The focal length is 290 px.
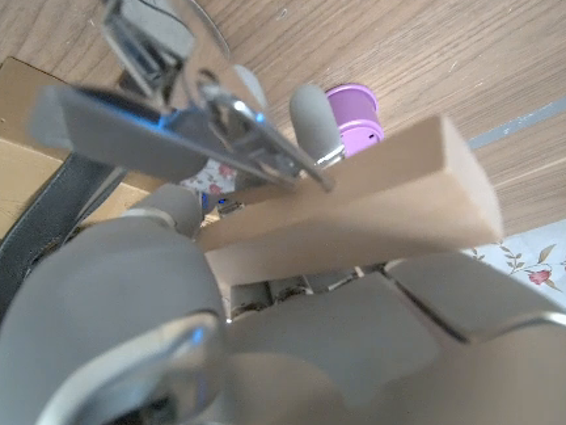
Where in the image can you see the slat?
(372, 205)

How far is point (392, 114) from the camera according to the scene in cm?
28.2

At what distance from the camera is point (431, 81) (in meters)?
0.262

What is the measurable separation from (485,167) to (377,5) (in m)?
0.243

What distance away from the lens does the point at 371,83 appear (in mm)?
253

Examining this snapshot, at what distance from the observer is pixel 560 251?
47.9 centimetres

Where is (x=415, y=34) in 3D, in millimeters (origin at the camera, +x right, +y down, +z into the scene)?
(97, -120, 229)

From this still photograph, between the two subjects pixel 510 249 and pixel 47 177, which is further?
pixel 510 249

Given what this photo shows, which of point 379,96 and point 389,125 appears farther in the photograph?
point 389,125

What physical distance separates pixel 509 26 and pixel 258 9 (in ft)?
0.616

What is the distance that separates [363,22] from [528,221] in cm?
43.7

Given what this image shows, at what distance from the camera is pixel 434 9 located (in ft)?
0.713

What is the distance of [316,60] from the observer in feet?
0.755

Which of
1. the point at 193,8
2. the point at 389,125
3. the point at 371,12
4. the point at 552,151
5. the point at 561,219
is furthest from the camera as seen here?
the point at 561,219

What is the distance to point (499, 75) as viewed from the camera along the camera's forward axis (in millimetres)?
268

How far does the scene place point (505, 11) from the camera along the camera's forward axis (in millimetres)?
227

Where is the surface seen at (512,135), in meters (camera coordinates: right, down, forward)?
(0.237, -0.073, 0.328)

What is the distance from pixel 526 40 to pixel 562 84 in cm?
7.6
